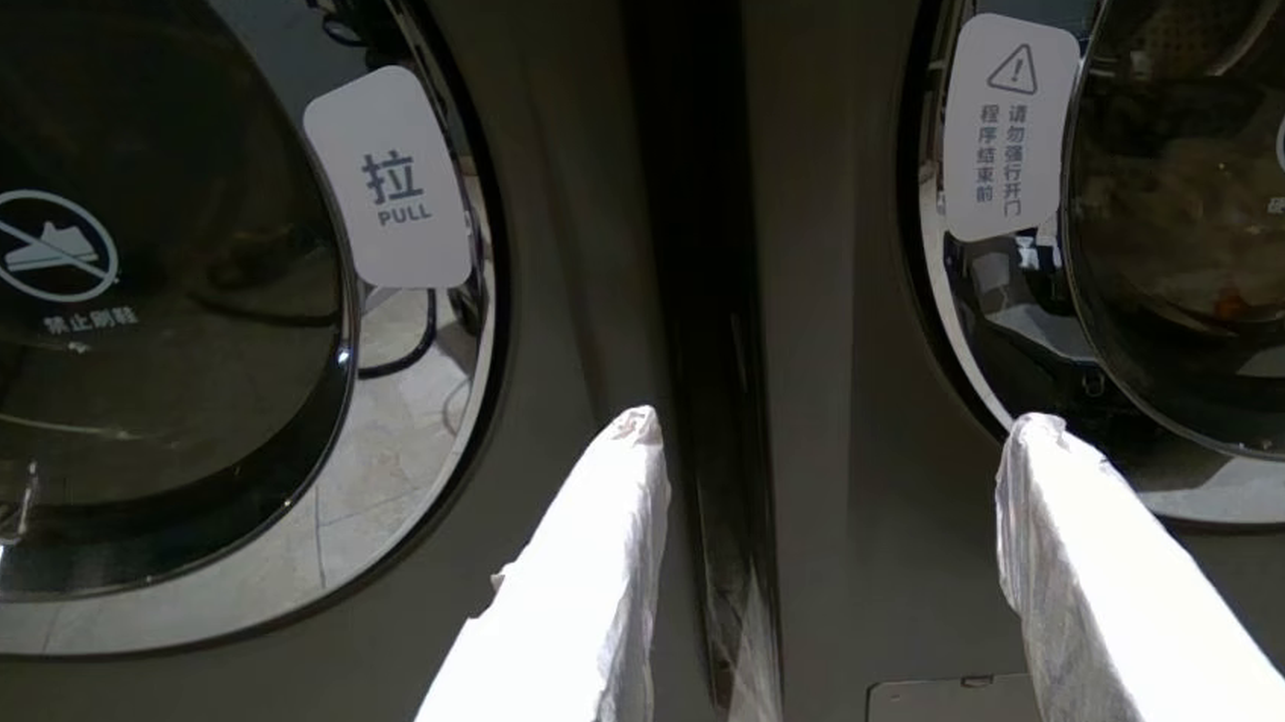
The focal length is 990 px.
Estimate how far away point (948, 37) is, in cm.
39.9
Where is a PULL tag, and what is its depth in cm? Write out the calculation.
Pixel: (395, 176)
Endpoints: (354, 78), (431, 288)
Size in the image = sqrt((431 - 354)^2 + (288 - 78)^2) = 224 px
True size: about 9.4 cm
Distance from the camera = focal length * true size / size in the image = 990 * 9.4 / 224 = 41.5 cm
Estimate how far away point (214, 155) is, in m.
0.41
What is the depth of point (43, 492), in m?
0.54
